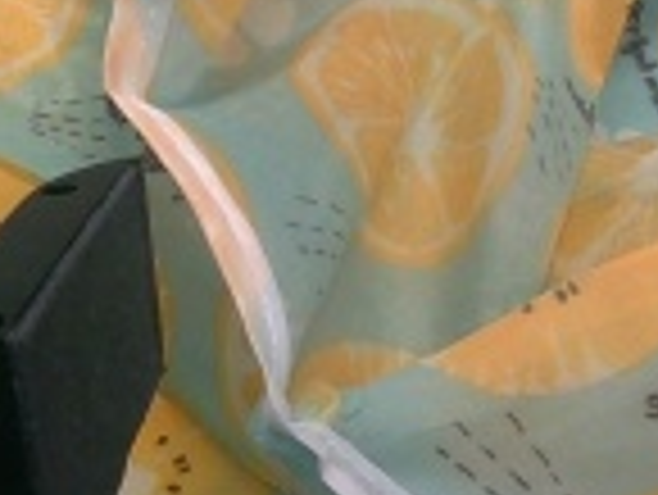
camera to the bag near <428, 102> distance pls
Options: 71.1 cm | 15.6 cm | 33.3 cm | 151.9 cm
15.6 cm
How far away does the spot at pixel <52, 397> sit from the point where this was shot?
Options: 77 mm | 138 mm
77 mm
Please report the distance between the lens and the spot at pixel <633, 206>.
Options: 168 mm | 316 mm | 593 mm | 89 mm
168 mm
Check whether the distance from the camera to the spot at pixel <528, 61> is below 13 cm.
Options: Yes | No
No
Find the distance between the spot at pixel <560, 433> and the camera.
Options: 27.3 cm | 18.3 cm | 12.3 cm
12.3 cm
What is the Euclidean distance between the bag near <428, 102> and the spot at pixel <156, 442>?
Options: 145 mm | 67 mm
67 mm
